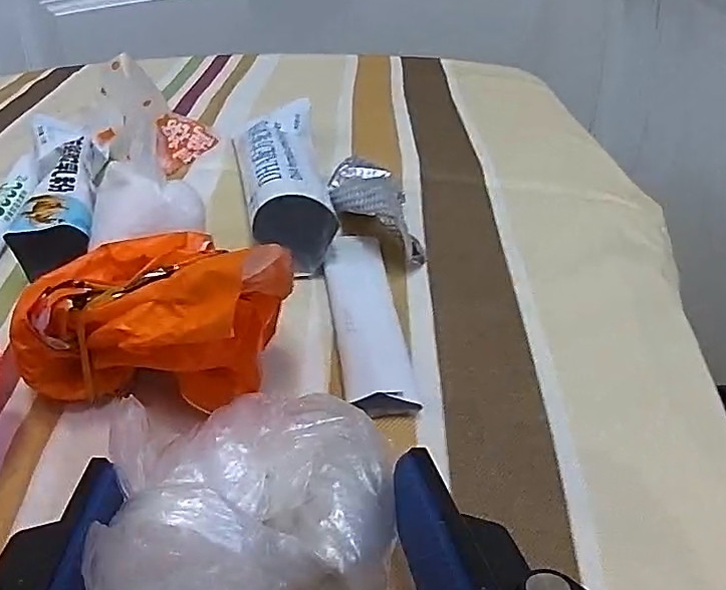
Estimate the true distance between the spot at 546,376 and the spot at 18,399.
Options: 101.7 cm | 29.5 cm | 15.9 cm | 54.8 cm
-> 15.9 cm
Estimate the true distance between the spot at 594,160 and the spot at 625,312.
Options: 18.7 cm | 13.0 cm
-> 13.0 cm
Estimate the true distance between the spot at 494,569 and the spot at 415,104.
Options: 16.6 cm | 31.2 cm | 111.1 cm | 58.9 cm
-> 31.2 cm
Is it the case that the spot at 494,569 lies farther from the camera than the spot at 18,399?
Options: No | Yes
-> No
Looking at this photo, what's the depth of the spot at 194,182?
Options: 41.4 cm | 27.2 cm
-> 27.2 cm
